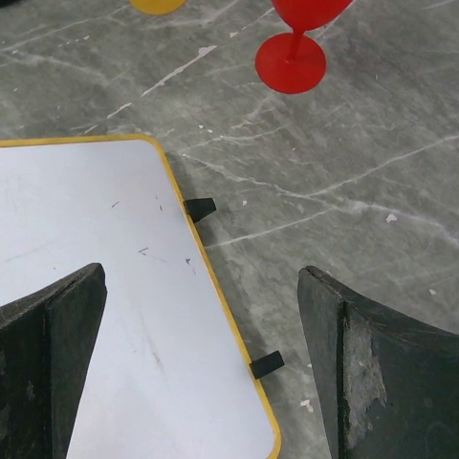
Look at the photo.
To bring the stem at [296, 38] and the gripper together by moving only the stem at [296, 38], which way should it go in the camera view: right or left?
left
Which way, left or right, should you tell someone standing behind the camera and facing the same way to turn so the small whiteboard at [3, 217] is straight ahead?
left
